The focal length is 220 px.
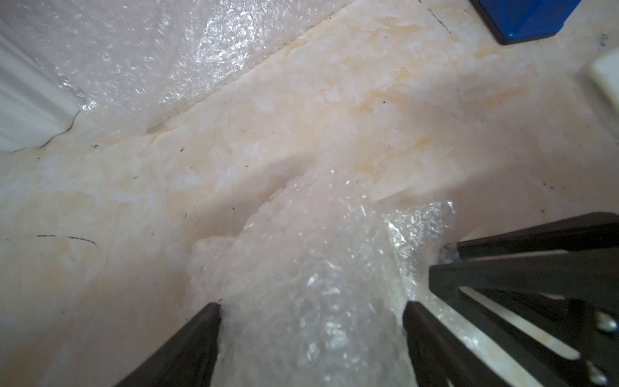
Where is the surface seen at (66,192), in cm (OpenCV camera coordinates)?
(-19.4, 0.1, 17.1)

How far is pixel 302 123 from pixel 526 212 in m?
0.185

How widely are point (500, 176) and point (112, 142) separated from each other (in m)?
0.323

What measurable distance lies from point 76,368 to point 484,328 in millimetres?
237

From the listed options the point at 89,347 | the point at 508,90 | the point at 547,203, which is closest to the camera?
the point at 89,347

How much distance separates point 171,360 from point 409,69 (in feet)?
0.836

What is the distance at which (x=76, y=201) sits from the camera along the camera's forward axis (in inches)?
6.63

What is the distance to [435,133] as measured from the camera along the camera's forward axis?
18.6 centimetres

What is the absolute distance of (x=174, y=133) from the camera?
18.8 cm

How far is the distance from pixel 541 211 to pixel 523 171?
0.102 feet

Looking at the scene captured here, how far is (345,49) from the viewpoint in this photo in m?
0.220

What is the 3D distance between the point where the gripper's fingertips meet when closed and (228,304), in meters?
0.039

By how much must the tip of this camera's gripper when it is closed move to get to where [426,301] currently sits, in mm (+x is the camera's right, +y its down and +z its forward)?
(76, 18, 49)

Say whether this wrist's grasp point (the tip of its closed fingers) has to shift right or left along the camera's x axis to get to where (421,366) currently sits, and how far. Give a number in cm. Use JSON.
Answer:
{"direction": "right", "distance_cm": 4.2}

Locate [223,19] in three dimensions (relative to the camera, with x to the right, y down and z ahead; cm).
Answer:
(-7.4, -13.4, 18.1)

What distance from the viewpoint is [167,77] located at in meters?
0.166

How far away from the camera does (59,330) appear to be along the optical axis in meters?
0.140

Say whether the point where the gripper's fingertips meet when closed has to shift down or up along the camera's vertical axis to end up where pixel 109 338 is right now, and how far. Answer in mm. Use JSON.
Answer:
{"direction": "down", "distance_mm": 37}

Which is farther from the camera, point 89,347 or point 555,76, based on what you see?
point 555,76

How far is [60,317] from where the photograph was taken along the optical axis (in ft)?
0.466

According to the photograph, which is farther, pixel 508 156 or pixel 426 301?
pixel 508 156

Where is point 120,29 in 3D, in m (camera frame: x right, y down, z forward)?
(-0.133, -0.105, 0.150)

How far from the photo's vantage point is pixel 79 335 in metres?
0.139

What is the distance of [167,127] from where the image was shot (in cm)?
19.1

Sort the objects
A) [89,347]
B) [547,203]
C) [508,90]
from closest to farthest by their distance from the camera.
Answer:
1. [89,347]
2. [547,203]
3. [508,90]

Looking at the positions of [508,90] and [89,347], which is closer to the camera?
[89,347]

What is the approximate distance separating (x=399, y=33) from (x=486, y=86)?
0.099 metres
